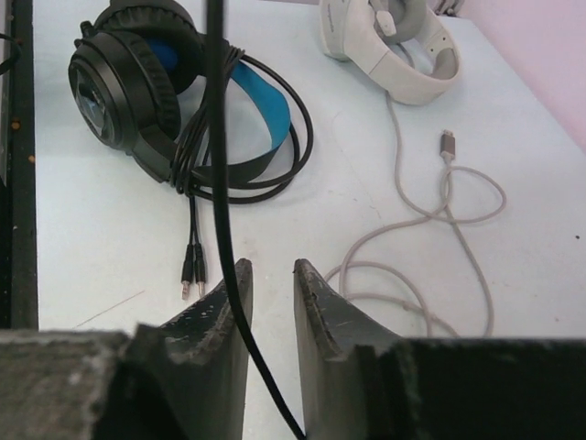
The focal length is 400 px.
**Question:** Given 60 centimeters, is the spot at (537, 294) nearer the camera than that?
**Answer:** yes

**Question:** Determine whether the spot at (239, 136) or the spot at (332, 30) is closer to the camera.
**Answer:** the spot at (239, 136)

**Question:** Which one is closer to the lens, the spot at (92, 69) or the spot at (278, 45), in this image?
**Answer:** the spot at (92, 69)

